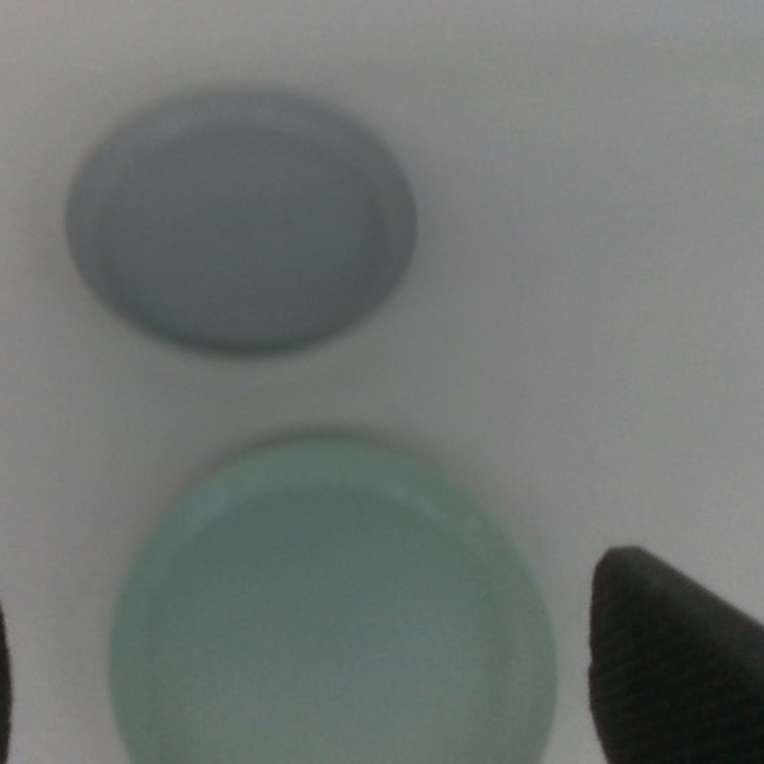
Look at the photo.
[request] What planar move lines the claw up with the mint green bowl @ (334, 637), no forward motion? Roughly is fine.
[reply] 22 millimetres to the right and 183 millimetres down
[request] How far away along the pointing direction is the mint green bowl from the gripper fingertips? Roughly is fine.
[reply] approx. 253 millimetres
